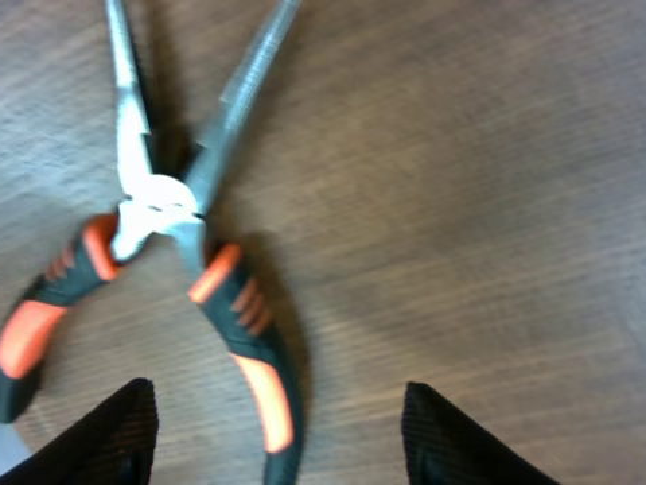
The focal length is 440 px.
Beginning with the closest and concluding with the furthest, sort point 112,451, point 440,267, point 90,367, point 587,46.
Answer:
1. point 112,451
2. point 587,46
3. point 440,267
4. point 90,367

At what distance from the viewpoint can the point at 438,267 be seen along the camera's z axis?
12.8 centimetres

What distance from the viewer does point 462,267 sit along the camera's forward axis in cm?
12.8

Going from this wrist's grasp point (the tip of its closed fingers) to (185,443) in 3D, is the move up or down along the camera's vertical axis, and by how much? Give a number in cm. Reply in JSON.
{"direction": "down", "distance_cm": 4.1}

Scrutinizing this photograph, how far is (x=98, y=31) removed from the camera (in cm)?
11.1

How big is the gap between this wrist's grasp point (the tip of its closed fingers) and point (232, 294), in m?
0.035

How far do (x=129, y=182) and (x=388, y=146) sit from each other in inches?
2.73

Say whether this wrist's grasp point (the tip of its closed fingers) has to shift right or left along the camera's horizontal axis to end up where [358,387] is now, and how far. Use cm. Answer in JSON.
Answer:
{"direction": "right", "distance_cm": 2.1}

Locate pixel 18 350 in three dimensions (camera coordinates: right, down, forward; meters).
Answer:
(-0.097, 0.035, 0.130)

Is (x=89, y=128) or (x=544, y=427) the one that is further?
(x=544, y=427)

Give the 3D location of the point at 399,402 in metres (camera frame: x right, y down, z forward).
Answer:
(0.024, 0.052, 0.145)

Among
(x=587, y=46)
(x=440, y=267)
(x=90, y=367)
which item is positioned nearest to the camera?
(x=587, y=46)

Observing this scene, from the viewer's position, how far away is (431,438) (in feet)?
0.260

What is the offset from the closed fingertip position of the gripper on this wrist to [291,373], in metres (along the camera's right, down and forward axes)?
(0.000, 0.006, 0.040)

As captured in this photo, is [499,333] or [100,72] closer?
[100,72]

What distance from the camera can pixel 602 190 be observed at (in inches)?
4.66

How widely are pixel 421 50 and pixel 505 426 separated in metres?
0.117

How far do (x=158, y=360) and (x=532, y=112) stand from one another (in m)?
0.135

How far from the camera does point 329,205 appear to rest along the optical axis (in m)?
0.124

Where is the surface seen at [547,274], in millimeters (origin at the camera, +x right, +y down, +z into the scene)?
(61, 9, 127)

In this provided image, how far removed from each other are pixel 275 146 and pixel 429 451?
81 millimetres

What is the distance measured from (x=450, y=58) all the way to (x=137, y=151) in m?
0.082

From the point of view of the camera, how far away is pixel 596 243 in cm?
12.3

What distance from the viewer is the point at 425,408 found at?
0.082 m

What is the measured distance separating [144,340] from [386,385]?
0.082 m

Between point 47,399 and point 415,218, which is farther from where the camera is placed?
point 47,399

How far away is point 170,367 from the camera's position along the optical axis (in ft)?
0.482
